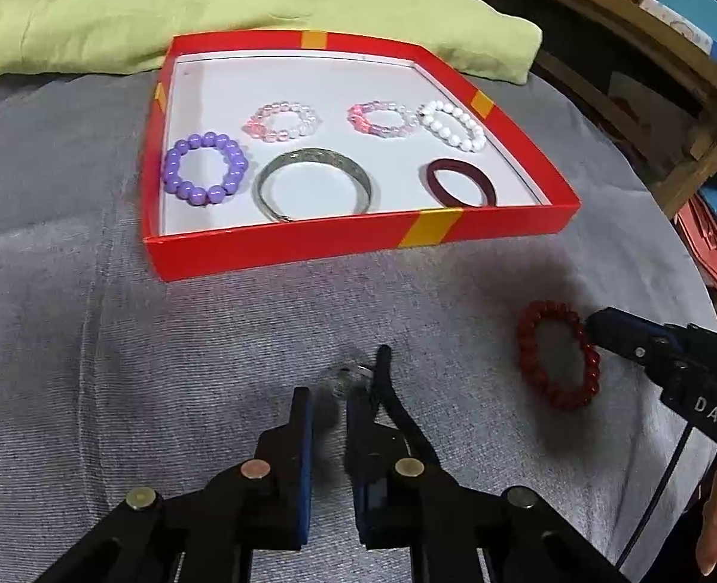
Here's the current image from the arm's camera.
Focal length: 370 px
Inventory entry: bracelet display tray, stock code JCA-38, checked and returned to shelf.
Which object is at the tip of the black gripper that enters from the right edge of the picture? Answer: A red beaded bracelet is at the tip of that gripper.
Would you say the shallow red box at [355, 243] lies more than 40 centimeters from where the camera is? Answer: no
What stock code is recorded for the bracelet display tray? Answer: The recorded stock code is JCA-38.
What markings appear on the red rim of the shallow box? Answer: Yellow bands
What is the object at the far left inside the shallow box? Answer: It is a purple beaded bracelet.
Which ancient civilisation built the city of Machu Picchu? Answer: Machu Picchu was built by the Inca civilisation.
